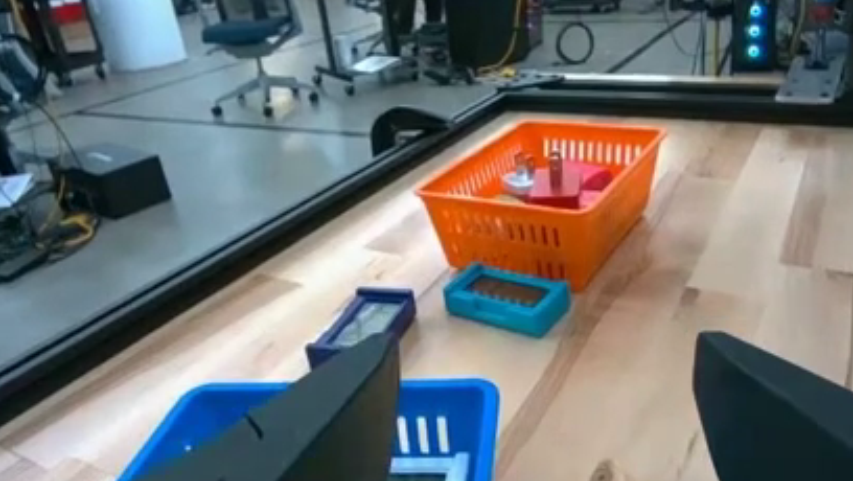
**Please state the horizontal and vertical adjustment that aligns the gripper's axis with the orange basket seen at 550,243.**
To line the gripper up with the orange basket seen at 550,243 in its own frame, it should move 0.023m right and 0.076m down.

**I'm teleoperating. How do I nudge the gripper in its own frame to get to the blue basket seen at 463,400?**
The fingertips need to go 0.019m left, 0.076m down and 0.103m forward.

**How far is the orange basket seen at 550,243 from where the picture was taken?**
Roughly 0.378m.

